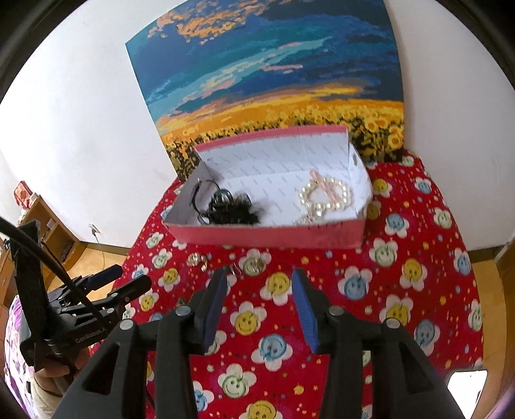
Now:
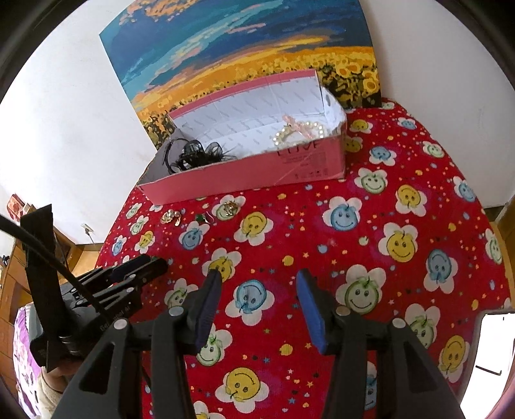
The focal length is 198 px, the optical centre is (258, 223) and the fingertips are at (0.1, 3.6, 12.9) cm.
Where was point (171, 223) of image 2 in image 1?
[197, 266]
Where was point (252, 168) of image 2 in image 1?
[280, 234]
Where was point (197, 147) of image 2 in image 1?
[227, 197]
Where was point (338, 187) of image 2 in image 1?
[354, 258]
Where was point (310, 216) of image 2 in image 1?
[328, 284]
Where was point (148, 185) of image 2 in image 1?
[175, 227]
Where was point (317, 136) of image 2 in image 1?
[341, 203]
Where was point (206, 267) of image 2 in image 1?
[234, 317]
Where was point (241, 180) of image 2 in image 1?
[269, 241]
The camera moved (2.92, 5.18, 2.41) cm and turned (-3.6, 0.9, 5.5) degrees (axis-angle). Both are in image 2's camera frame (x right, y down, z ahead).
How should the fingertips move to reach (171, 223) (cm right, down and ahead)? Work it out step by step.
Match in image 1: (197, 266)
Lens distortion: too large to triangulate
Depth by eye ≈ 24.1 cm
Right of the camera ≈ -11.3 cm
Down from the camera ≈ 0.0 cm
Offset = (right, down, depth) − fingertips = (-11.3, 0.0, 24.1) − (0.1, 3.6, 12.9) = (-11.4, -3.6, 11.2) cm
Between the fingers? no
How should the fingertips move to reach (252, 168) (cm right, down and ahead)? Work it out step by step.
Match in image 1: (280, 234)
Lens distortion: small
Without the rotation = (280, 234) rotated by (3.6, -0.9, -5.5) degrees = (277, 220)
Shift in y = 220 − 168 = 52 px
Pixels from centre = 220 − 223 = -3 px
Depth = (focal length × move down − pixels from centre × move ahead) / shift = (198 × 5.18 − (-3) × 2.41) / 52 = (1025.64 − (-7.23)) / 52 = 1032.87 / 52 = 19.9 cm
Right of the camera = (x − centre x) × depth / focal length = (252 − 258) × 19.9 / 198 = -0.6 cm
Down from the camera = (y − centre y) × depth / focal length = (168 − 223) × 19.9 / 198 = -5.5 cm
Offset = (right, down, depth) − fingertips = (-0.6, -5.5, 19.9) − (0.1, 3.6, 12.9) = (-0.7, -9.1, 7.0) cm
Between the fingers? no
